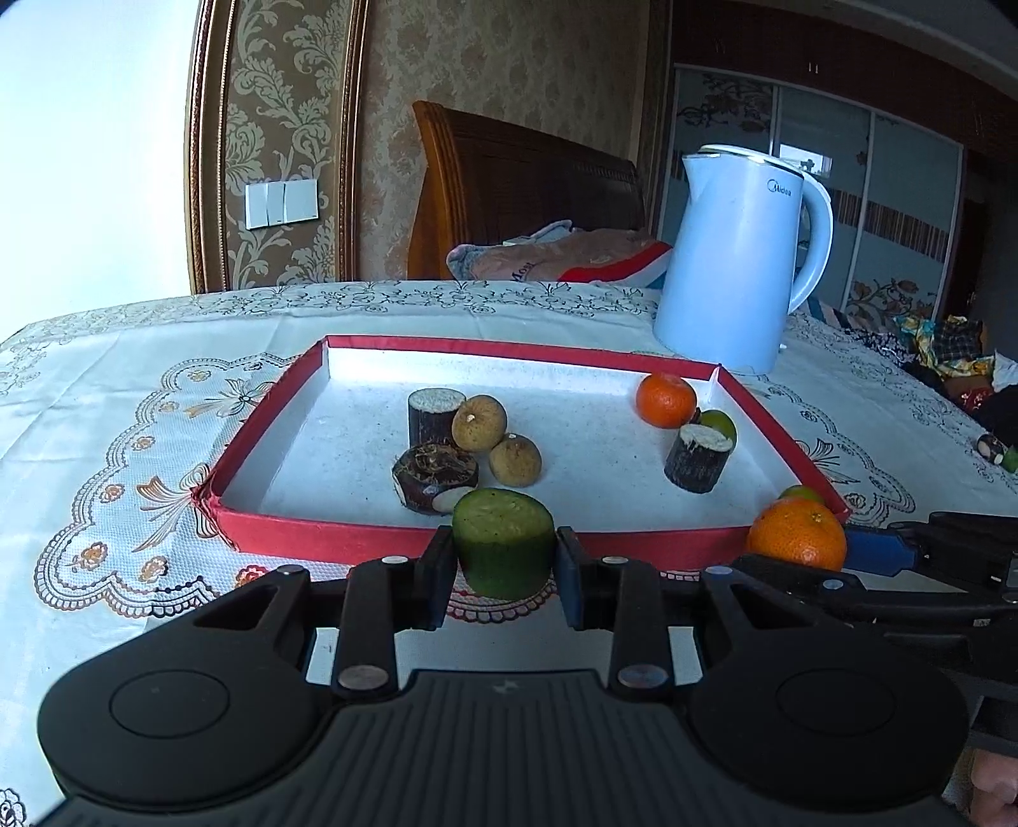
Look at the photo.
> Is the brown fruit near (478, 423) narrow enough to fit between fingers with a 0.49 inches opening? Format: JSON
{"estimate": false}
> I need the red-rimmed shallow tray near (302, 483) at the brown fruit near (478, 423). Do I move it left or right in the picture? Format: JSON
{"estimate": "right"}
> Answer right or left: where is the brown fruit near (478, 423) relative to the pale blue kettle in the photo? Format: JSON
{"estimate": "left"}
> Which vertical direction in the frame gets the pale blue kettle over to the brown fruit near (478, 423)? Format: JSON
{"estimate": "down"}
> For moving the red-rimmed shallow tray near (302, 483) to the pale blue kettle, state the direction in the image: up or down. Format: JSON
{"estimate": "up"}
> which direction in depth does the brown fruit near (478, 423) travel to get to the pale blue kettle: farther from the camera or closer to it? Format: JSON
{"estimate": "farther"}
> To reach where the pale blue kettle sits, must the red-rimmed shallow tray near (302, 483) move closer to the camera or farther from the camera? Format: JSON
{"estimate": "farther"}
